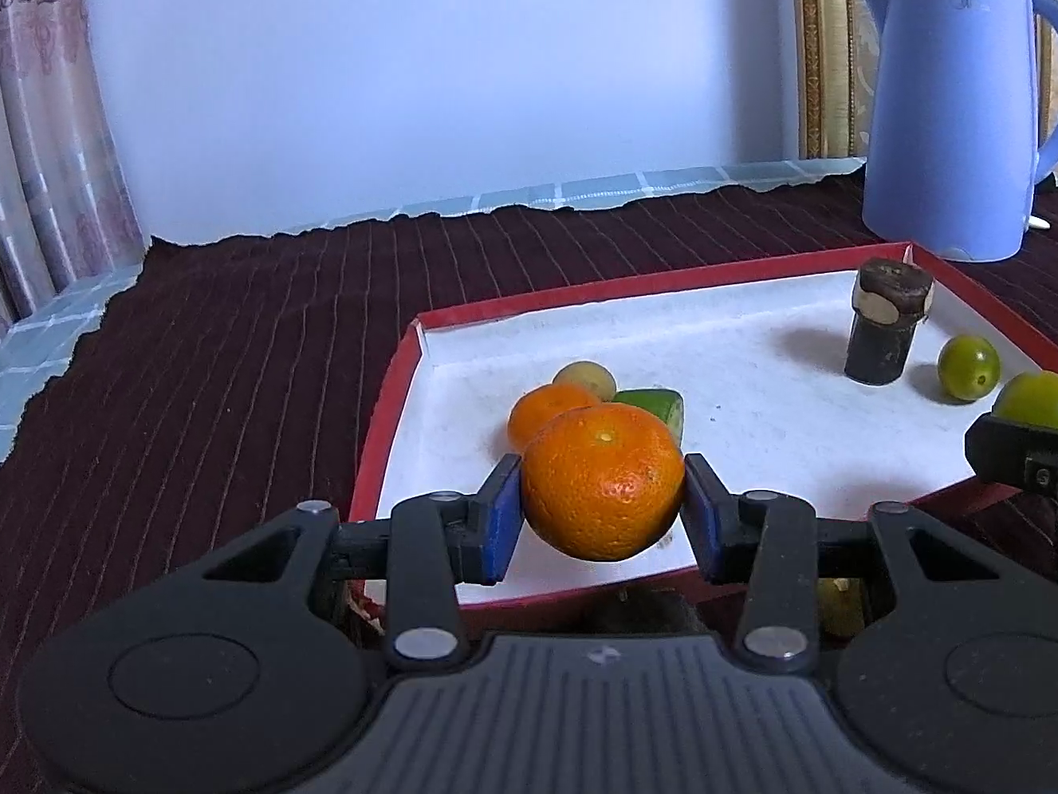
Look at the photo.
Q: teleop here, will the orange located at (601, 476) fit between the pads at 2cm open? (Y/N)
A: N
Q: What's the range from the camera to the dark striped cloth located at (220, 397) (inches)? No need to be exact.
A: ~13in
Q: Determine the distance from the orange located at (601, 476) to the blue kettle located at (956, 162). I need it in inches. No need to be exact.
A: ~16in
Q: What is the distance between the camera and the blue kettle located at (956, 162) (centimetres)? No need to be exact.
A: ~38cm
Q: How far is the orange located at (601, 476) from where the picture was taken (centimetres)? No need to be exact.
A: ~13cm
